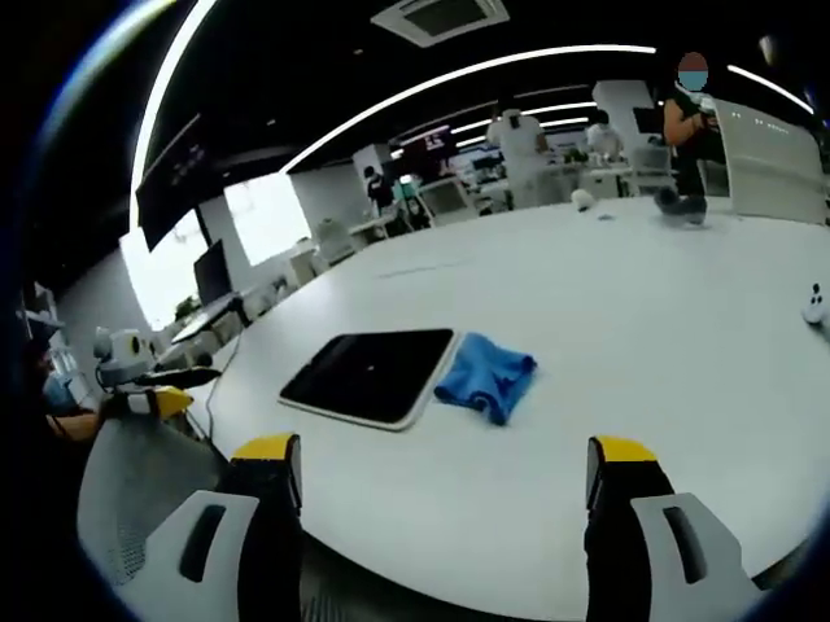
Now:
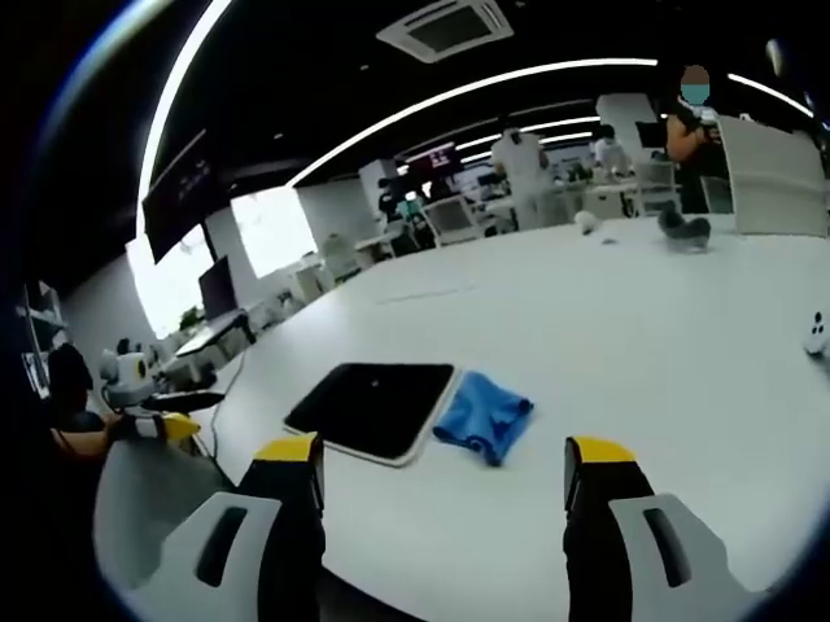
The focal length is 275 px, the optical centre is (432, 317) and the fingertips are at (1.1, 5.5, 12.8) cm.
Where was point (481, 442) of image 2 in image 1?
[486, 398]
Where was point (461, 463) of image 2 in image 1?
[463, 423]
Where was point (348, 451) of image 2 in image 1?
[345, 418]
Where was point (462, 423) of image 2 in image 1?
[464, 382]
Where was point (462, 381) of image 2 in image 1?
[462, 343]
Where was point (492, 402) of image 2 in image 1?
[494, 361]
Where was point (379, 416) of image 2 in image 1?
[377, 383]
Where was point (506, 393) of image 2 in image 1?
[508, 352]
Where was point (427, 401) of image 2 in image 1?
[426, 365]
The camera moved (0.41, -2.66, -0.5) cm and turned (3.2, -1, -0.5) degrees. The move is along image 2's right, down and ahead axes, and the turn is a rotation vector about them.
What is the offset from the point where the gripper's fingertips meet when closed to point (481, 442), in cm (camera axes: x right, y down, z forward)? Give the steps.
In image 1: (486, 398)
Lens distortion: too large to triangulate
Depth by eye ≈ 20.6 cm
Right of the camera ≈ 4.0 cm
Down from the camera ≈ 10.3 cm
Offset = (right, down, depth) - fingertips = (4.0, 10.3, 20.6) - (1.1, 5.5, 12.8) = (2.9, 4.8, 7.8) cm
Between the fingers? no
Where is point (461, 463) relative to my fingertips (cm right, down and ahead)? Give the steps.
In image 1: (463, 423)
Lens distortion: too large to triangulate
Depth by eye ≈ 21.9 cm
Right of the camera ≈ 2.5 cm
Down from the camera ≈ 13.0 cm
Offset = (right, down, depth) - fingertips = (2.5, 13.0, 21.9) - (1.1, 5.5, 12.8) = (1.4, 7.5, 9.1) cm
Between the fingers? no
